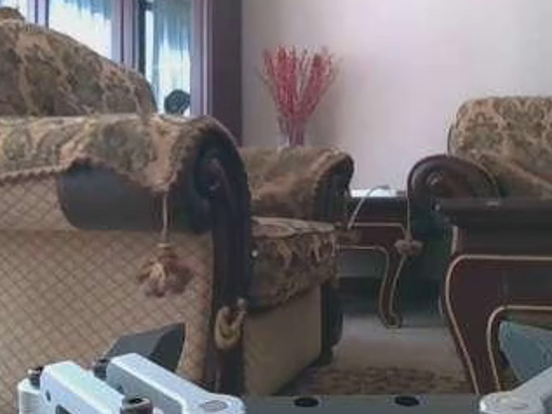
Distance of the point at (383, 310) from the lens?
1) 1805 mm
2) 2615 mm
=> 2)
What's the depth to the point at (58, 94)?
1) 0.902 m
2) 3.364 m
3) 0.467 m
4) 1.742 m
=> 4)
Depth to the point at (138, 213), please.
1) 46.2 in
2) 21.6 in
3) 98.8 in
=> 1)
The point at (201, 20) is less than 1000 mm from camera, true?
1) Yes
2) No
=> 2)
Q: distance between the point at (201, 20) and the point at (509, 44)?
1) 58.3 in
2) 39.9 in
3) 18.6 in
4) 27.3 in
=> 1)
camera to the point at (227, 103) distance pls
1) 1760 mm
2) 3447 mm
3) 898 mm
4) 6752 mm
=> 2)
